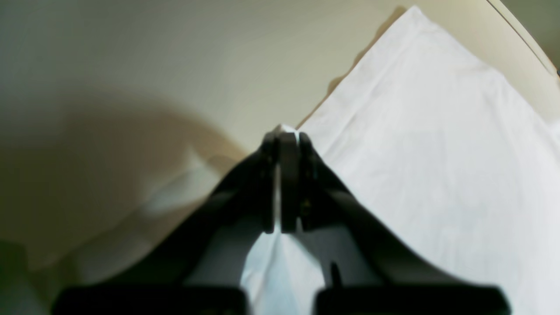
Less than 30 inches between the lens and the point at (460, 46)? Answer yes or no.
yes
Less than 3.2 inches between the lens and the point at (160, 80)? Answer yes or no.
no
Less than 3 inches between the lens and the point at (34, 106)? Answer yes or no.
no
